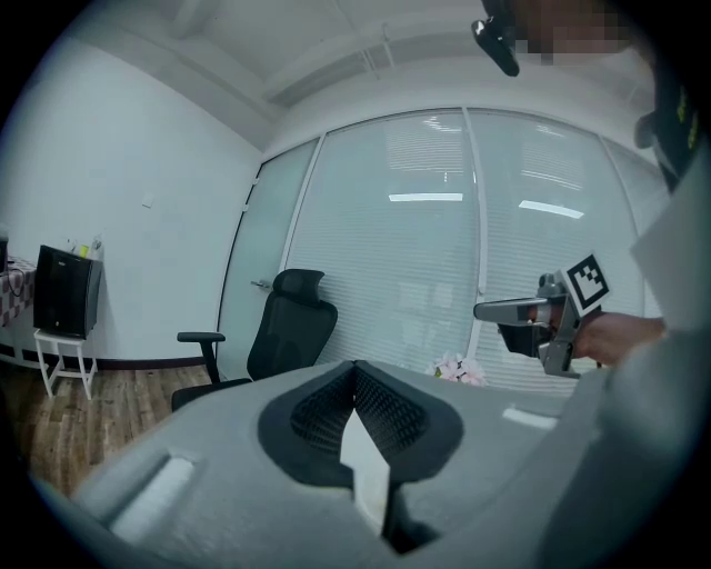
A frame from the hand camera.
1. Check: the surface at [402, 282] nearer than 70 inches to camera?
yes
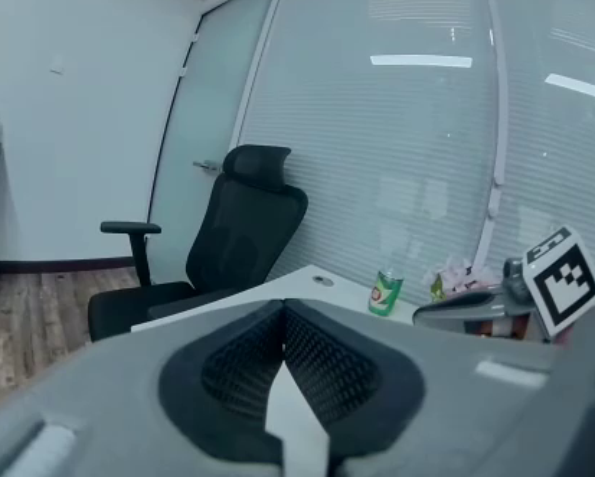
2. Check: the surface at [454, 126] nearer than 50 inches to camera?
yes
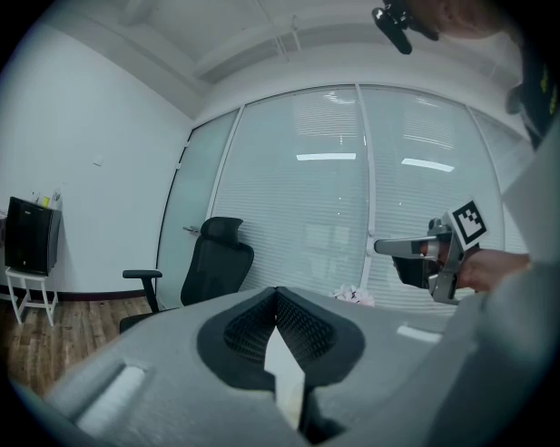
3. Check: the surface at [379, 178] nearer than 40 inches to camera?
yes
